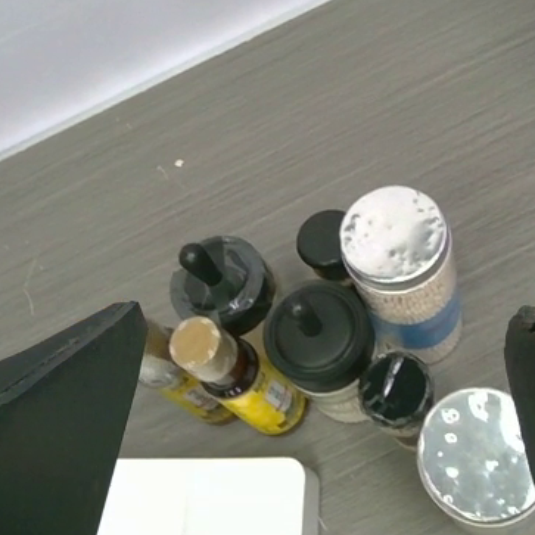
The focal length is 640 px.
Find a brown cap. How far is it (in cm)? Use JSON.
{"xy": [202, 345], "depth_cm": 32.7}
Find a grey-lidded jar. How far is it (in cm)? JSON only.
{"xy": [392, 235], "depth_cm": 33.3}
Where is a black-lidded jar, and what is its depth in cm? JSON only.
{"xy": [319, 330], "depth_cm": 35.6}
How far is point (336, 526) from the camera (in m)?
0.416
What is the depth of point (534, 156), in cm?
50.2
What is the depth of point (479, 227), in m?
0.485
